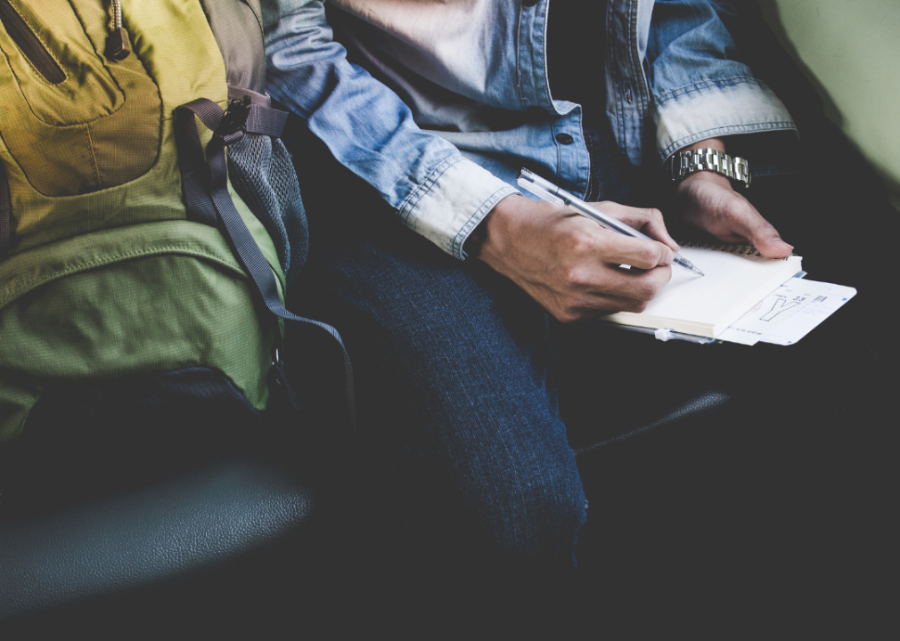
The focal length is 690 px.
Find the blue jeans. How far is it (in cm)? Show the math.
Location: (449, 385)
Edges: (341, 205), (557, 566)
Span in the image = sqrt((557 - 341)**2 + (566 - 205)**2) = 421 px
Real span ~ 29.8 cm
Distance from the camera = focal length * real span / span in the image = 690 * 29.8 / 421 = 48.8 cm
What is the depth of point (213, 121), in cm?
41.0
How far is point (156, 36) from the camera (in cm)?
40.5
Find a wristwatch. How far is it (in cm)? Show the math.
Location: (708, 165)
Edges: (669, 162), (748, 168)
Span in the image = sqrt((748 - 669)**2 + (168 - 162)**2) = 79 px
Real span ~ 6.7 cm
Distance from the camera = focal length * real span / span in the image = 690 * 6.7 / 79 = 58.5 cm
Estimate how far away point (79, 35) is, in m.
0.395
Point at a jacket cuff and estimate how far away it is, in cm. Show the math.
Location: (716, 113)
Edges: (655, 122), (783, 104)
Span in the image = sqrt((783 - 655)**2 + (122 - 104)**2) = 129 px
Real span ~ 11.1 cm
Distance from the camera = focal length * real span / span in the image = 690 * 11.1 / 129 = 59.4 cm
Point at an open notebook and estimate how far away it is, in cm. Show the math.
Location: (712, 290)
Edges: (602, 319), (798, 256)
Span in the image = sqrt((798 - 602)**2 + (319 - 256)**2) = 206 px
Real span ~ 14.2 cm
Distance from the camera = focal length * real span / span in the image = 690 * 14.2 / 206 = 47.6 cm
